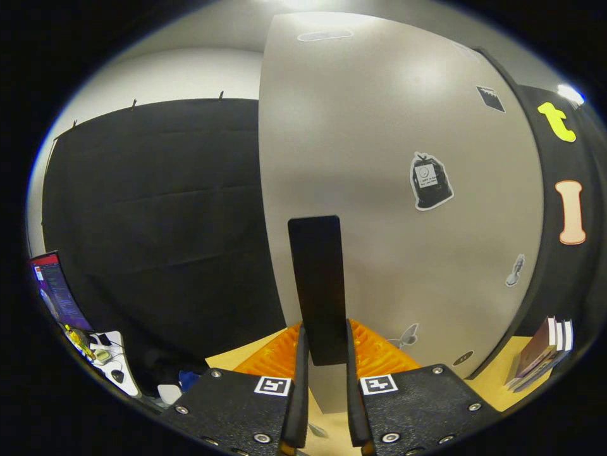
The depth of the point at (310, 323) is 12.1 cm.
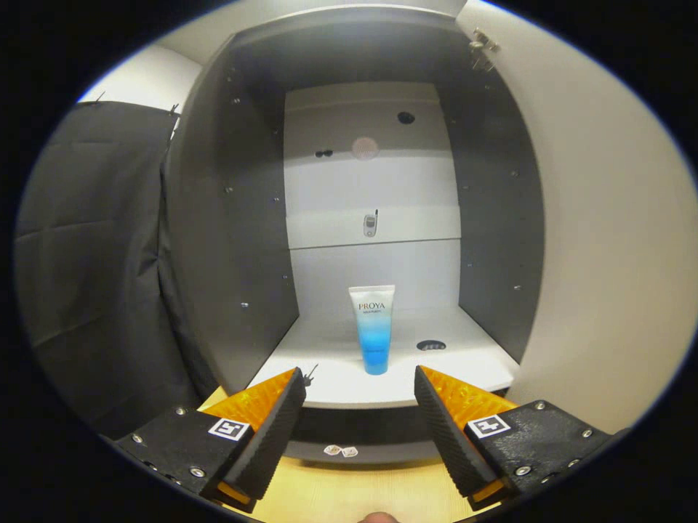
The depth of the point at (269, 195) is 38.1 cm.
